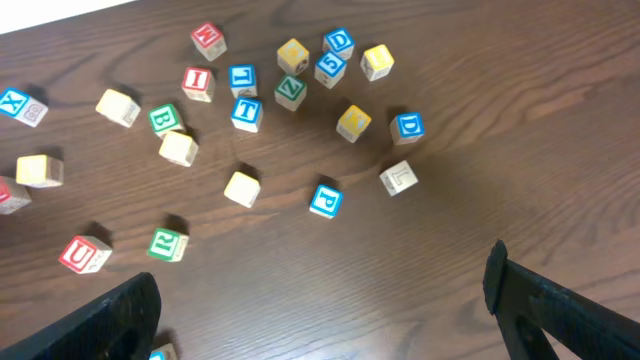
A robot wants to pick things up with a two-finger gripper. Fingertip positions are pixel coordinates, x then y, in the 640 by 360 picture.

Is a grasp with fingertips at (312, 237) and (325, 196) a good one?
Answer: No

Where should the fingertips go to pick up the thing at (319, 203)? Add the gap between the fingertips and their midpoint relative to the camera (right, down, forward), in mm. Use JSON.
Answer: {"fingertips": [[305, 195], [344, 211]], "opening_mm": 52, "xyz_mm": [10, 31, 398]}

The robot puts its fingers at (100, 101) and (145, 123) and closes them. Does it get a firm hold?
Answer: Yes

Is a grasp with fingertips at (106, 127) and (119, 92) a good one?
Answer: Yes

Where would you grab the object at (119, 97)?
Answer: [[114, 130], [139, 98]]

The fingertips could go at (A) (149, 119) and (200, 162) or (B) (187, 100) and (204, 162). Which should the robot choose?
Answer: A

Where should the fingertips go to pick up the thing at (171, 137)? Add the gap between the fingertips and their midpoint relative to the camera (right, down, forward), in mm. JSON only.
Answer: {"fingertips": [[157, 150], [196, 129]], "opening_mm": 53, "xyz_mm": [-173, -48, 402]}

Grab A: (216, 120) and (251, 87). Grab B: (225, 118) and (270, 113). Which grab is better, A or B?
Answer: B

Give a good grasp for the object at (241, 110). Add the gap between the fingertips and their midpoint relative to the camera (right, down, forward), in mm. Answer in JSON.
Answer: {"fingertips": [[229, 113], [269, 123]], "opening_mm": 53, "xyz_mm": [-86, -76, 415]}

